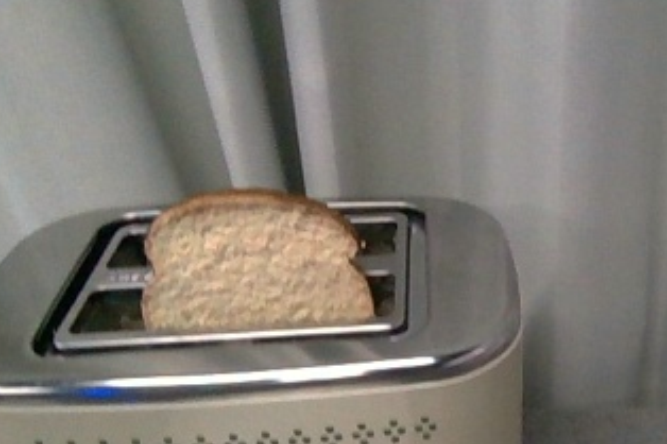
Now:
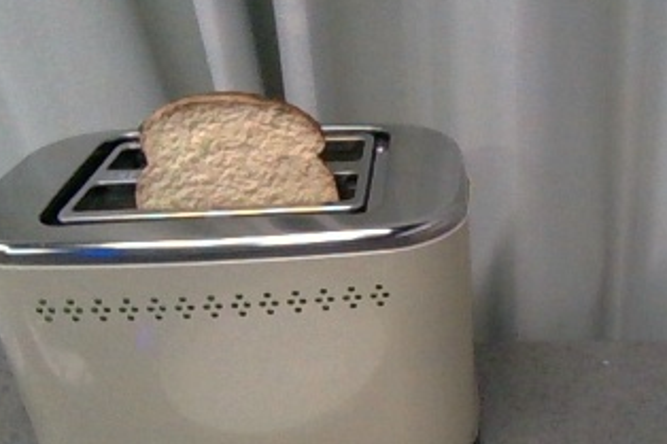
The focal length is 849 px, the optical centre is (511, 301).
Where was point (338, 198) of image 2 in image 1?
[374, 310]
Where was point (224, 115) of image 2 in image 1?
[241, 218]
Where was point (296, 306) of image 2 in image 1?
[330, 443]
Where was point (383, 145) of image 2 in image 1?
[418, 229]
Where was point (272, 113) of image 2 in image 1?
[297, 215]
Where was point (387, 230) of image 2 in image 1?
[434, 359]
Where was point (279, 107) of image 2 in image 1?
[304, 207]
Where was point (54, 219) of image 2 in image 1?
[49, 346]
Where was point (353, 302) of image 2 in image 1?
[395, 437]
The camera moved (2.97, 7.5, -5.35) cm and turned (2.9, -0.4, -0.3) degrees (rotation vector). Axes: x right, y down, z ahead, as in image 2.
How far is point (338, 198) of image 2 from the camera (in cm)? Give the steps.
In image 1: (374, 310)
Lens distortion: small
Corrected for the turn = (374, 310) rotated by (-2.9, 0.4, 0.3) degrees = (380, 352)
Parallax in y = 352 - 198 = 154 px
Pixels from centre = 352 - 301 = 51 px
Depth = (focal length * move down - pixels from centre * move ahead) / parallax = (849 * 7.5 - 51 * (-5.35)) / 154 = (6367.5 - (-272.85)) / 154 = 6640.35 / 154 = 43.1 cm
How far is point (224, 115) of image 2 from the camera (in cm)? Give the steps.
In image 1: (241, 218)
Lens distortion: small
Corrected for the turn = (241, 218) rotated by (-2.9, 0.4, 0.3) degrees = (249, 260)
Parallax in y = 260 - 115 = 145 px
Pixels from centre = 260 - 301 = -41 px
Depth = (focal length * move down - pixels from centre * move ahead) / parallax = (849 * 7.5 - (-41) * (-5.35)) / 145 = (6367.5 - 219.35) / 145 = 6148.15 / 145 = 42.4 cm
